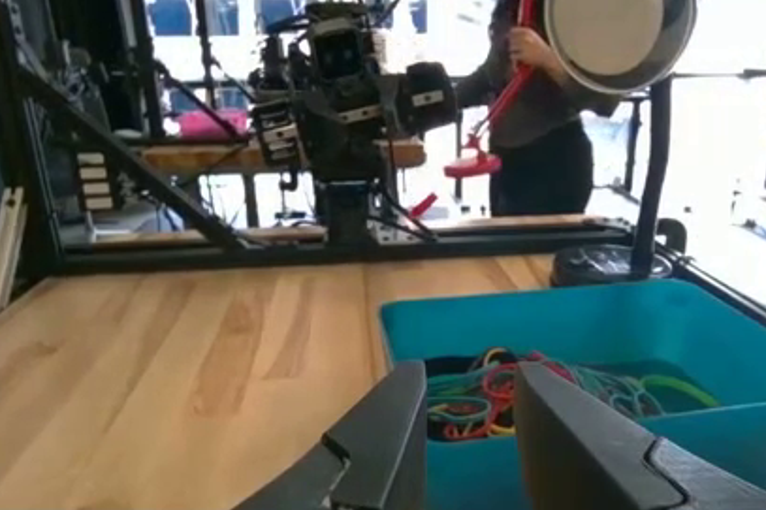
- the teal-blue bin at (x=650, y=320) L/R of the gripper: right
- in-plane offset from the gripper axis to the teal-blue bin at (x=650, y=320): 0.177 m right and 0.144 m down
